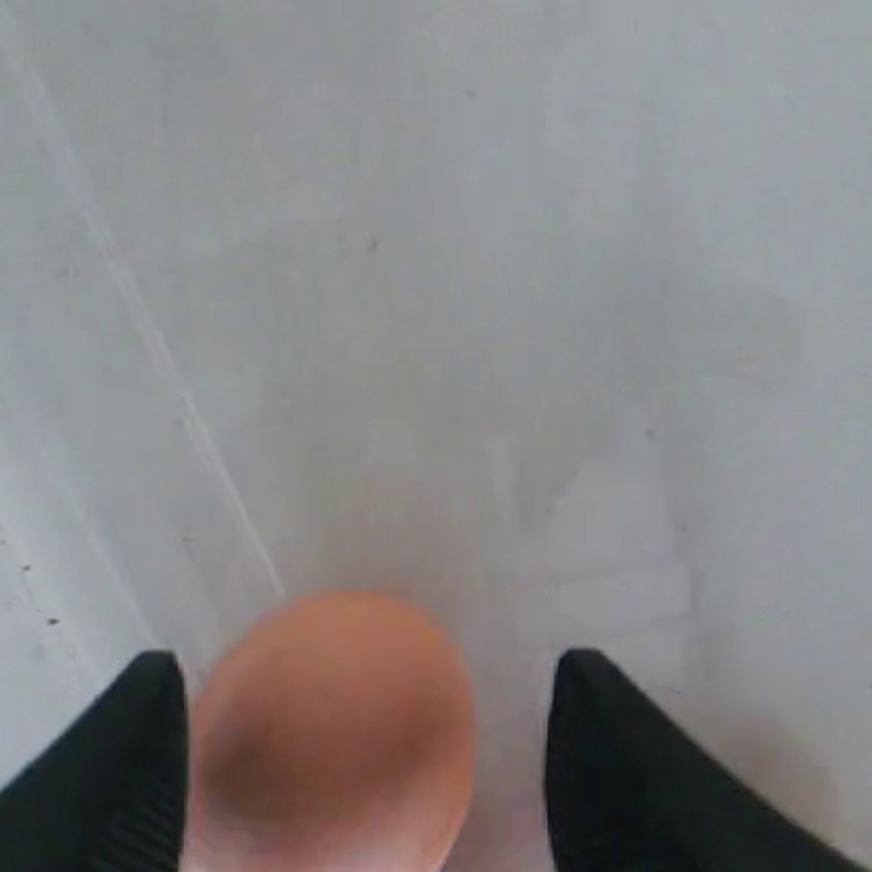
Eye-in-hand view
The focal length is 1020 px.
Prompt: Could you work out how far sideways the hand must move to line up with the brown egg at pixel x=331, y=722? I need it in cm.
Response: Left 0.5 cm

